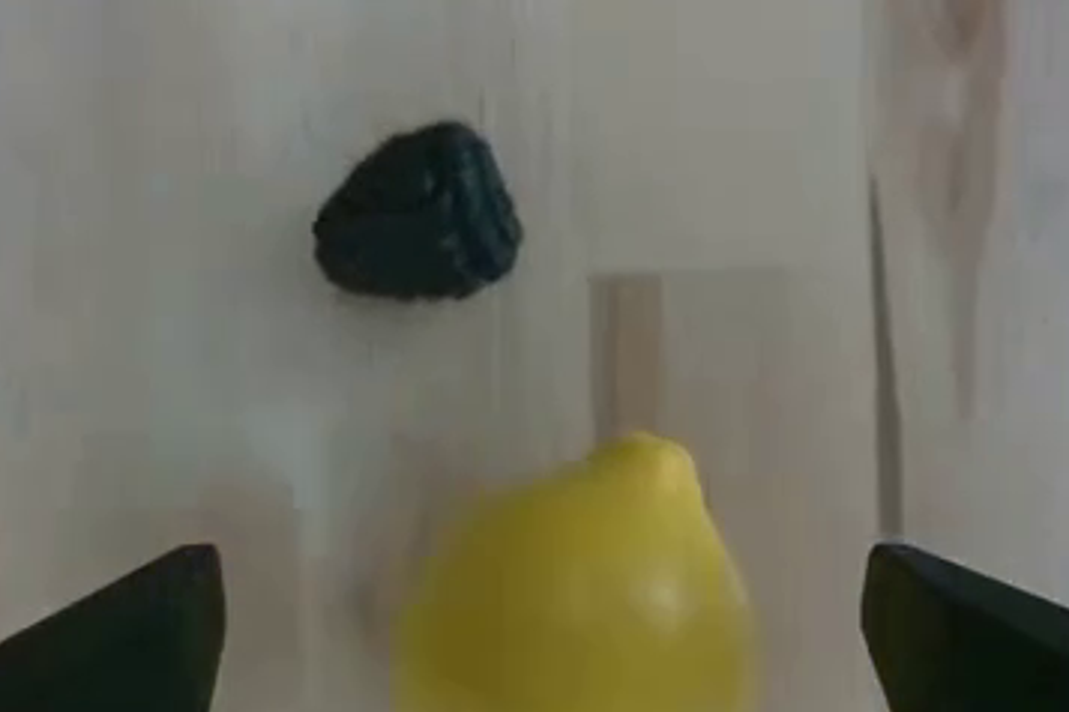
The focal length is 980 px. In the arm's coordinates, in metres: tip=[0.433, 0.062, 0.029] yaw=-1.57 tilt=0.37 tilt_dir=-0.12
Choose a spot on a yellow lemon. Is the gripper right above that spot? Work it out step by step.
Yellow lemon: pixel (576, 623)
Going straight down, the gripper lands at: (571, 585)
Gap right in the picture ≈ 0.000 m
Gap up in the picture ≈ -0.004 m
Picture right, in the arm's axes = (cos(yaw), sin(yaw)) = (cos(-1.57), sin(-1.57)) = (0.001, -1.000)
Picture up, in the arm's axes = (-sin(yaw), cos(yaw)) = (1.000, 0.001)
Move = gap right × picture right + gap up × picture up = 0.000 × (0.001, -1.000) + (-0.004) × (1.000, 0.001) = (-0.004, 0.000) m
Goal = tip + move = (0.433, 0.062) + (-0.004, 0.000) = (0.429, 0.062) m
Distance to move = √((-0.004)² + 0.000²) = 0.004 m
Lined up (within 0.02 m)? 0.004 < 0.02, so yes
